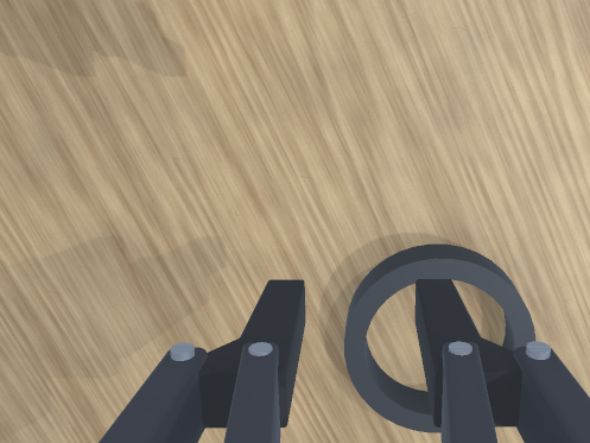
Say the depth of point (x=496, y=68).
12.1 inches
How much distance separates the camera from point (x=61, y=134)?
13.5 inches
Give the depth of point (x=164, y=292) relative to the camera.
14.1 inches
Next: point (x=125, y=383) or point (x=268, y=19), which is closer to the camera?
point (x=268, y=19)
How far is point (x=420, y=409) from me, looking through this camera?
13.3 inches
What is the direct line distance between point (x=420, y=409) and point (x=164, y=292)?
6.0 inches
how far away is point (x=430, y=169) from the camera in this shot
12.7 inches
